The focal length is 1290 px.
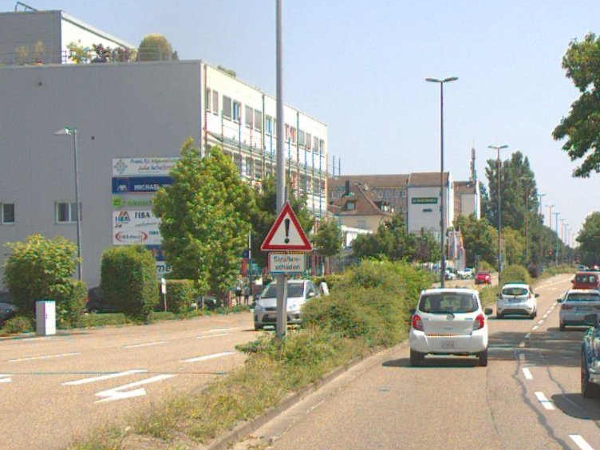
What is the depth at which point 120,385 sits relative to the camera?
1855cm

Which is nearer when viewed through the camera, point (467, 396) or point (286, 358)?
point (467, 396)

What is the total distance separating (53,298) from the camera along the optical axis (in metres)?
44.1

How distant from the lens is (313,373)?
20.2 meters

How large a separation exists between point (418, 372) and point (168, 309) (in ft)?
111

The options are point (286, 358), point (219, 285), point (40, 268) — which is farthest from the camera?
point (219, 285)

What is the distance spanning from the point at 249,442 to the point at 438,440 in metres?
1.97

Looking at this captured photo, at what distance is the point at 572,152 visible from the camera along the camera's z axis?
4056cm

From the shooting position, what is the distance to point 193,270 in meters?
59.9

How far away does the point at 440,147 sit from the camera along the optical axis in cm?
5847

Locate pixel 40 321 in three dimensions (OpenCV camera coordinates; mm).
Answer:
(-8352, 2989, 42499)

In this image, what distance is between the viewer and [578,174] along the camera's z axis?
132 feet

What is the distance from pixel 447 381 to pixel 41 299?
24579 mm

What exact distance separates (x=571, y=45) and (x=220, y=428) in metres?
27.4

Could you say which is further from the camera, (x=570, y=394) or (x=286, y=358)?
(x=286, y=358)

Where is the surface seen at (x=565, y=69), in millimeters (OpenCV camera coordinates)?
(7491, -4197, 36167)

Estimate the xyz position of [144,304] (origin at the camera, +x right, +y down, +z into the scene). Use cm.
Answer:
(-617, 303, 5187)

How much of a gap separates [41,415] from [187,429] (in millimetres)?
3178

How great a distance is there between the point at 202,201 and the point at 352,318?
2876 centimetres

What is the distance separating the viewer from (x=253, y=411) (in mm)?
14520

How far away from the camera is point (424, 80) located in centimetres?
5852

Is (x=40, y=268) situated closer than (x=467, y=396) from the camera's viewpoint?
No

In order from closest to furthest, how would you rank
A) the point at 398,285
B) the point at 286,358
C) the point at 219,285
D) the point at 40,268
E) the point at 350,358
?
the point at 286,358
the point at 350,358
the point at 398,285
the point at 40,268
the point at 219,285
